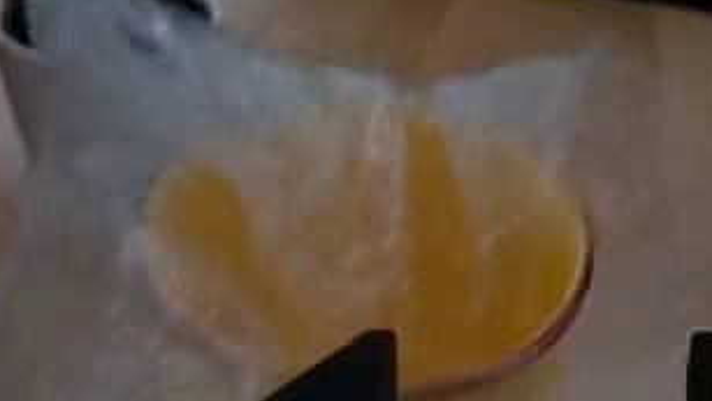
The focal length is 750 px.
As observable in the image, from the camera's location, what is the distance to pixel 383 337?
10.2 cm

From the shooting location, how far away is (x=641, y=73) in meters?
0.416

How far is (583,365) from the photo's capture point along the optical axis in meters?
0.250

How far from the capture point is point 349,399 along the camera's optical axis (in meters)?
0.081

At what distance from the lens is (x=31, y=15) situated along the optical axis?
0.831ft

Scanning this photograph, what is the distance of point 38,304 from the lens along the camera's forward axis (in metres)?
0.261

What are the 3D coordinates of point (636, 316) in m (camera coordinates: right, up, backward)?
(0.105, -0.043, -0.268)

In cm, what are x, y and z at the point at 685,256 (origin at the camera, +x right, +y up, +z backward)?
(13.7, -2.3, -29.4)

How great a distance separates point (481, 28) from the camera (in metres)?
0.449

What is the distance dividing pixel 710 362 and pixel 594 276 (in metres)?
0.199

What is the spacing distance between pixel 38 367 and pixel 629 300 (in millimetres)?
203

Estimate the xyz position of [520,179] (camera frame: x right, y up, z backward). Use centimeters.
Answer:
(3.6, 0.5, -16.2)

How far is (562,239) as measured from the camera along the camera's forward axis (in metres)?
0.150

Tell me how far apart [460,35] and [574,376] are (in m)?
0.248

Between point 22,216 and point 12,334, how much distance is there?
0.056m

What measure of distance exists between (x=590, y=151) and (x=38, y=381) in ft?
0.816

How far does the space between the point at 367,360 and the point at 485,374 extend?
0.039m

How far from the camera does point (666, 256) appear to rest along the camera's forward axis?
294 millimetres
